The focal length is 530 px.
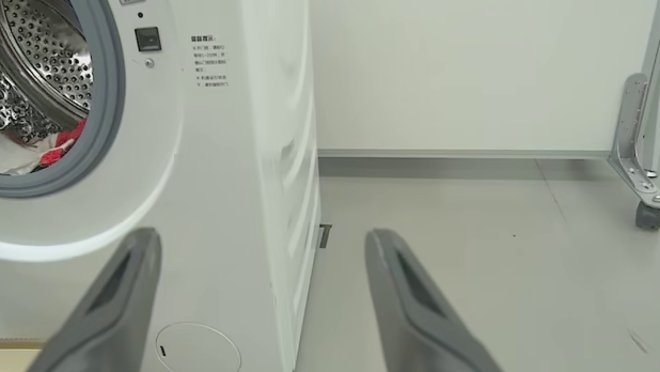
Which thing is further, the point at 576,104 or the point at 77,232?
the point at 576,104

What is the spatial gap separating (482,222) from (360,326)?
0.337 m

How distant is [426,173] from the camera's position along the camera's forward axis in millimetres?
1174

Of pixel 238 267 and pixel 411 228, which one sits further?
pixel 411 228

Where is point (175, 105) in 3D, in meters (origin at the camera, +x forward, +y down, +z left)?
(0.452, -0.071, 0.134)

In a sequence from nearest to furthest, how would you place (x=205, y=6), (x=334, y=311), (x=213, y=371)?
1. (x=205, y=6)
2. (x=213, y=371)
3. (x=334, y=311)

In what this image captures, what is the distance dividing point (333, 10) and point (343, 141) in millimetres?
245

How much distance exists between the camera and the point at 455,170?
1.170 meters

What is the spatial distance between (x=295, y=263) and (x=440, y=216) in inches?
17.78

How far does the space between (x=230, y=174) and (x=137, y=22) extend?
148 millimetres

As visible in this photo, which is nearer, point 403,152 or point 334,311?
point 334,311

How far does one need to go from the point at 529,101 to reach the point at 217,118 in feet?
2.339

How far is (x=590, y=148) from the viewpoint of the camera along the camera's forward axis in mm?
1031

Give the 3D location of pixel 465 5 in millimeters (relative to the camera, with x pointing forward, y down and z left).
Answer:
(917, -285, -211)

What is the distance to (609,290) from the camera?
0.758 meters

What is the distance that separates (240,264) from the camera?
0.510 metres

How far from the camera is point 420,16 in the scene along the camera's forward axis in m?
0.928

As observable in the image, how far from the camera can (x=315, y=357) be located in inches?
27.86

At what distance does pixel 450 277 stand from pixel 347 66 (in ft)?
1.340

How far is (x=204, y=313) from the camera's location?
545 mm

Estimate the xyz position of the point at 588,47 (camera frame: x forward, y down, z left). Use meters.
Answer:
(0.949, -0.221, -0.414)

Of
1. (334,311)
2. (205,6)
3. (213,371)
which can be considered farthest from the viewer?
(334,311)

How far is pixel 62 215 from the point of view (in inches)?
20.02
